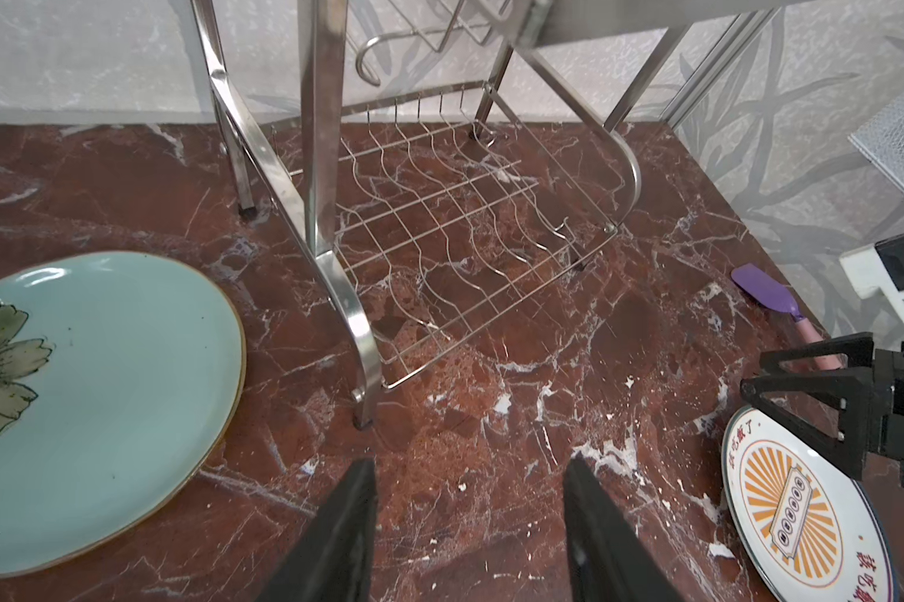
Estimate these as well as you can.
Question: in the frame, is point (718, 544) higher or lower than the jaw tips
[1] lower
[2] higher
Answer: [1]

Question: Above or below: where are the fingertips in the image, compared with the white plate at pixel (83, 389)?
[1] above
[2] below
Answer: [2]

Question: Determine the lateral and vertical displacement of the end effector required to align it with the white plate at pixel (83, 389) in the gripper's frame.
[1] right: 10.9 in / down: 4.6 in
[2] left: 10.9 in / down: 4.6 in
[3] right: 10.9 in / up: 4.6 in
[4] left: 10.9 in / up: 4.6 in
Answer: [2]

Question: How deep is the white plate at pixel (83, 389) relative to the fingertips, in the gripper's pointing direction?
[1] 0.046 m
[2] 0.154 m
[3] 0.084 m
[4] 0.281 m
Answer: [2]

